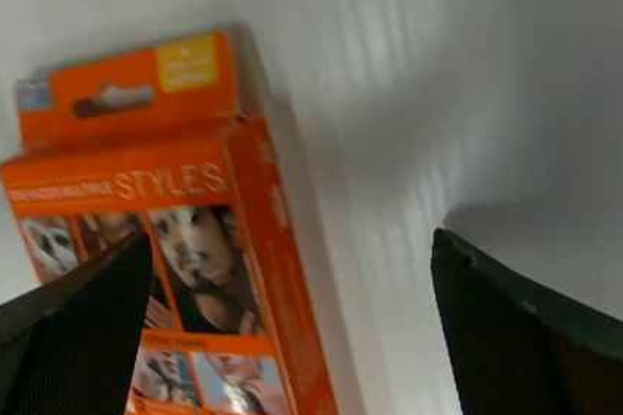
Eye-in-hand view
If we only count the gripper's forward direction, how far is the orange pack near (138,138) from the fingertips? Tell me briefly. Something like 1.3in.
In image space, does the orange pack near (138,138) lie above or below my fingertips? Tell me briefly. The orange pack near (138,138) appears above the fingertips in the image.
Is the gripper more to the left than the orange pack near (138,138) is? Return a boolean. false
